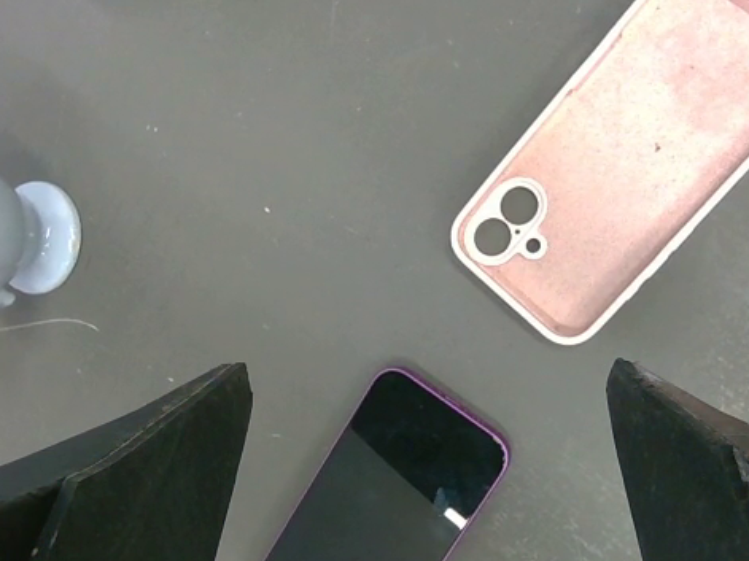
1. Which way to the pink case seen at (708, 67) from the tool tip, left or right?
Right.
2. Quick one: lateral offset from the jaws to the dark phone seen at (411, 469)? Use centimetres.
Left: 0.6 cm.
3. how far ahead of the gripper tips is the dark phone along its axis
Use centimetres.
3.9 cm.
4. How far forward, along the gripper's axis, is the pink case seen at (708, 67) from the tips of the jaws? Use centimetres.
14.4 cm.
